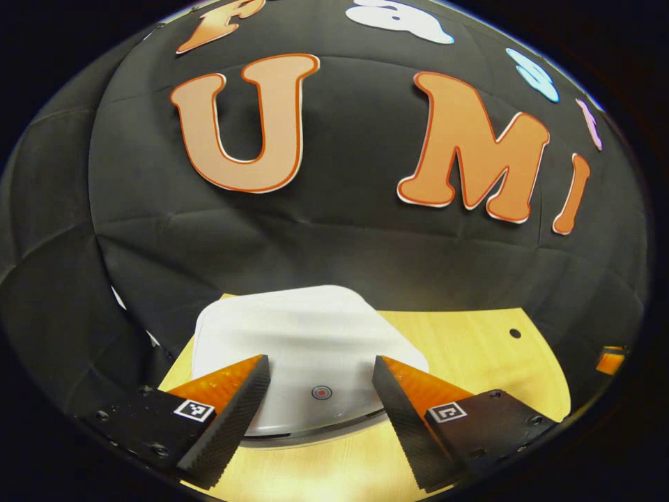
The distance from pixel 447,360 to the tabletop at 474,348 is 4.4 inches.
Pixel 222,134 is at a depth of 13.0 inches.
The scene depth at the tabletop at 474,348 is 20.1 inches.
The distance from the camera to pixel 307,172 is 14.9 inches.
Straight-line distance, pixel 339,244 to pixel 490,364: 23.1 inches.
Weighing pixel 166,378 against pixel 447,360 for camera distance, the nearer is pixel 166,378.
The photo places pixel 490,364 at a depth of 17.6 inches.
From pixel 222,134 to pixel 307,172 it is 7.5 inches.
